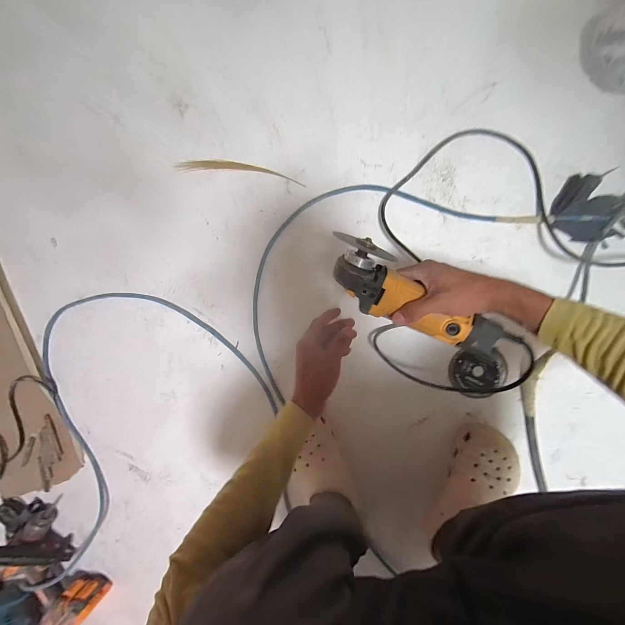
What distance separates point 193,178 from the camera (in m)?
0.558

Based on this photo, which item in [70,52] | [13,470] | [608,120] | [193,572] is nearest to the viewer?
[193,572]

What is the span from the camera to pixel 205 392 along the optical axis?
0.586 metres

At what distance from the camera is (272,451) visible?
34.1cm

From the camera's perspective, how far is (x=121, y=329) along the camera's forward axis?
0.594 meters

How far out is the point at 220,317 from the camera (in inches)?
22.41

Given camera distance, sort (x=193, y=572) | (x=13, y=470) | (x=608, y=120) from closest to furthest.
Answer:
(x=193, y=572) < (x=608, y=120) < (x=13, y=470)

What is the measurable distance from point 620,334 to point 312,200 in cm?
45.4

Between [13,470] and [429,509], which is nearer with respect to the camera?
[429,509]

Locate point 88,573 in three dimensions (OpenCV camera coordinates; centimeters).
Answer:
(-50.8, 59.2, 64.9)

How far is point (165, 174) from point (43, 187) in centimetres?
27.2

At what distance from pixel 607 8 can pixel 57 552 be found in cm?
145.3

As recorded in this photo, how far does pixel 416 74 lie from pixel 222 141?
0.362 m

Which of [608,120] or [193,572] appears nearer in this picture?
[193,572]

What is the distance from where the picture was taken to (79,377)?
621 millimetres

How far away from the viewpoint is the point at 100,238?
0.588m

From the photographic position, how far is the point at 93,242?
59.2cm

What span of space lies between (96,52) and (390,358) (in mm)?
820

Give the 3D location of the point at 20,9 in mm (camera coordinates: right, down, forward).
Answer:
(-585, -607, 574)

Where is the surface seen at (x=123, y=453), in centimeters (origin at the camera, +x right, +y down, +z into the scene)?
(-41.5, 31.0, 62.8)

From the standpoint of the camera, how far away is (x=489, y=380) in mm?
518

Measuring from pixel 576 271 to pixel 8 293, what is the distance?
1.110 meters

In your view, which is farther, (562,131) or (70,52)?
(70,52)
